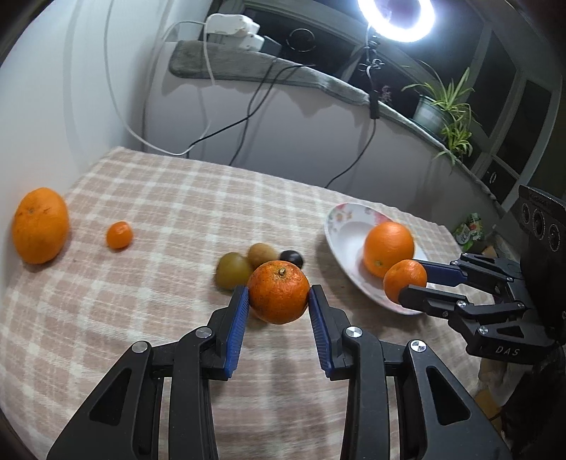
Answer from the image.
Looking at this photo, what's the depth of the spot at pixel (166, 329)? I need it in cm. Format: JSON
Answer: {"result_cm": 13.5}
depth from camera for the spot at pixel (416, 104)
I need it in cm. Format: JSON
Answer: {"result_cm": 54.1}
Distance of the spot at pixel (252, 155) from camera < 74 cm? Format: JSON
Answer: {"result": true}
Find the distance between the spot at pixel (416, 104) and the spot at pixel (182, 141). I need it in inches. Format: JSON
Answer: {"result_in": 29.5}
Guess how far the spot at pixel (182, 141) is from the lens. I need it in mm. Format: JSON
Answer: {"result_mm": 432}
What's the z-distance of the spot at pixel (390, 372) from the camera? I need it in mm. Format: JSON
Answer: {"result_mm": 63}
